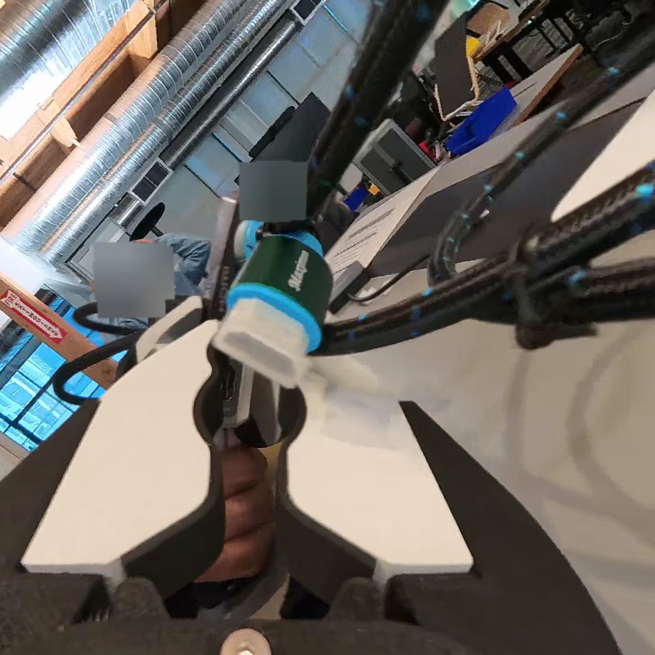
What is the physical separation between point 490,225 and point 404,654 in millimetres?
344

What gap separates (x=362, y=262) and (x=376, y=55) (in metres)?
0.50

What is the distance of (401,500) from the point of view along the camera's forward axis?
0.242ft

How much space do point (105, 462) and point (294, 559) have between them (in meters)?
0.04

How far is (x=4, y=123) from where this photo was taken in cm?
219.6

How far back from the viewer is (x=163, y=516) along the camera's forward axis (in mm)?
64

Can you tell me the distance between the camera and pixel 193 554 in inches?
2.63

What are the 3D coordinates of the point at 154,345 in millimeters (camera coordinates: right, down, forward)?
(-80, 9, 186)

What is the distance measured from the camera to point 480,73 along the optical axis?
4.69 metres

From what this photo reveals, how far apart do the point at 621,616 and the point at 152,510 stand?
122 mm

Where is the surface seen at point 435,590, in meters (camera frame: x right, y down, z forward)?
(0.014, 0.037, 0.061)

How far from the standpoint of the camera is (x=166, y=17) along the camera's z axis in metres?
4.46

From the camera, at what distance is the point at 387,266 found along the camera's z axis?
0.47m

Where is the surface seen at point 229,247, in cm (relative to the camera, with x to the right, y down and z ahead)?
(-3.7, -2.8, 15.6)

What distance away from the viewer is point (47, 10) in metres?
2.08

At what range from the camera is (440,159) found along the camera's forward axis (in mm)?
2659
